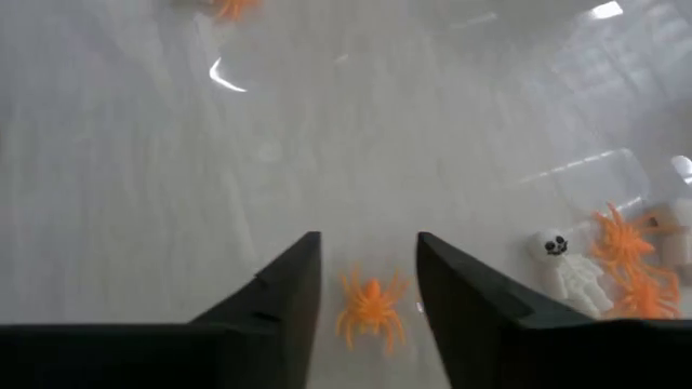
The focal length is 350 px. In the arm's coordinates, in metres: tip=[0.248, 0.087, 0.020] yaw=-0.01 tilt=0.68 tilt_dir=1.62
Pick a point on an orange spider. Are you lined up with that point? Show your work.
Orange spider: at (371, 309)
Going straight down, the gripper lands at: (375, 264)
Error right in the picture ≈ -0.002 m
Error up in the picture ≈ -0.017 m
Picture right, in the arm's axes = (cos(yaw), sin(yaw)) = (cos(-0.01), sin(-0.01)) = (1.000, -0.010)
Picture up, in the arm's axes = (-sin(yaw), cos(yaw)) = (0.010, 1.000)
Move = error right × picture right + error up × picture up = -0.002 × (1.000, -0.010) + (-0.017) × (0.010, 1.000) = (-0.002, -0.017) m
Goal = tip + move = (0.248, 0.087) + (-0.002, -0.017) = (0.246, 0.070) m
Length of the move = √((-0.002)² + (-0.017)²) = 0.017 m
Lined up (within 0.02 m)? 0.017 < 0.02, so yes
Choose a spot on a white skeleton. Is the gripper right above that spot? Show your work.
White skeleton: at (572, 273)
Going straight down, the gripper lands at: (375, 264)
Error right in the picture ≈ 0.072 m
Error up in the picture ≈ -0.004 m
Picture right, in the arm's axes = (cos(yaw), sin(yaw)) = (cos(-0.01), sin(-0.01)) = (1.000, -0.010)
Picture up, in the arm's axes = (-sin(yaw), cos(yaw)) = (0.010, 1.000)
Move = error right × picture right + error up × picture up = 0.072 × (1.000, -0.010) + (-0.004) × (0.010, 1.000) = (0.072, -0.005) m
Goal = tip + move = (0.248, 0.087) + (0.072, -0.005) = (0.320, 0.082) m
Length of the move = √(0.072² + (-0.005)²) = 0.072 m
Lined up (within 0.02 m)? 0.072 ≥ 0.02, so no
